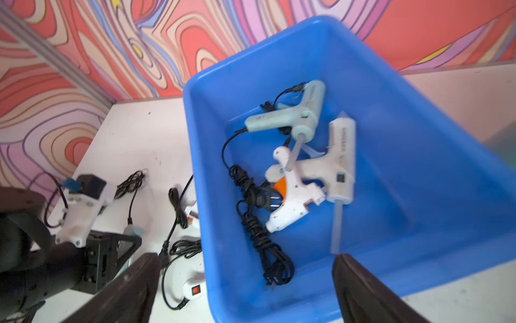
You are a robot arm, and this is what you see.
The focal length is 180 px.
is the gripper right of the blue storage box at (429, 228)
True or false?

false

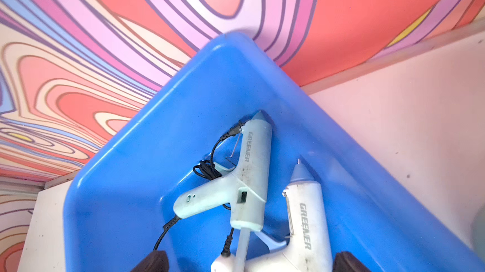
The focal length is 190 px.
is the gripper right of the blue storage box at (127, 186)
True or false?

true

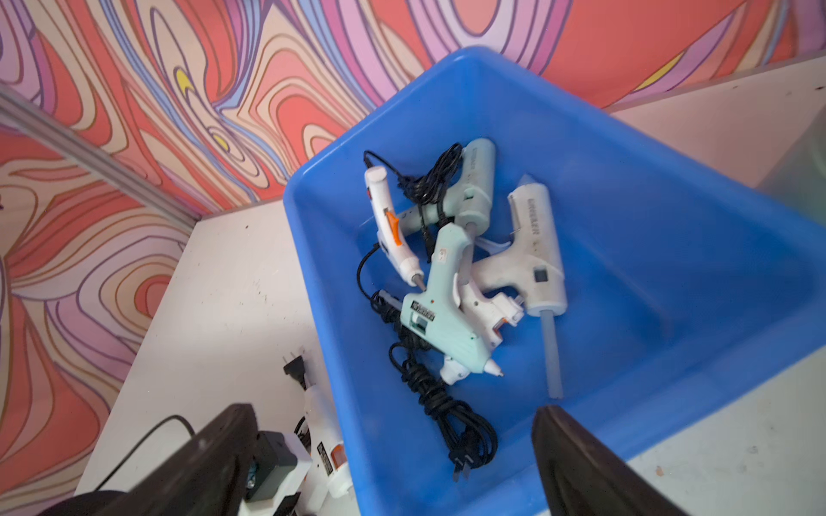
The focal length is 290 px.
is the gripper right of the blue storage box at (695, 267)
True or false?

false

